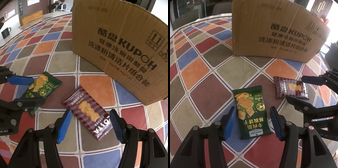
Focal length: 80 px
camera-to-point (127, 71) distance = 12.2 centimeters.
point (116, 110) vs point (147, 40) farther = Point (116, 110).
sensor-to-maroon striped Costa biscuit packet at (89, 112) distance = 12.1 centimeters.
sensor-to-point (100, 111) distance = 12.2 centimeters.
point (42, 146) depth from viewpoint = 9.2 centimeters.
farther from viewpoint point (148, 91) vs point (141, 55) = Point (148, 91).
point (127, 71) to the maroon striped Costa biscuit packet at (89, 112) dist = 9.4 centimeters.
